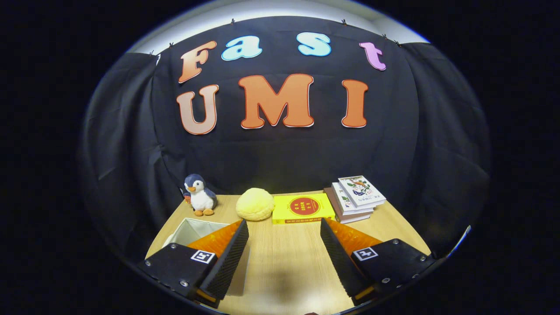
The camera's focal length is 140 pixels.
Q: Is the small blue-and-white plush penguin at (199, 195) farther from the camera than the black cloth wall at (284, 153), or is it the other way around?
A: the black cloth wall
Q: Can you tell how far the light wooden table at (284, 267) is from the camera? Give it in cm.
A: 32.5 centimetres
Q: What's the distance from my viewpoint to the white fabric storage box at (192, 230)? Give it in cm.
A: 35.6 centimetres
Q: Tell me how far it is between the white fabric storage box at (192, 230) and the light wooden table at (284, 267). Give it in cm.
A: 32.5 centimetres
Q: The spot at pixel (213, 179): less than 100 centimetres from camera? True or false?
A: true
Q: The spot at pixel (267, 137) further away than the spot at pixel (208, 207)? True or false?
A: true
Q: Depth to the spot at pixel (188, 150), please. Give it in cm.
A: 77.6 centimetres
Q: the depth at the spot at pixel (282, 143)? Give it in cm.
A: 72.1 centimetres
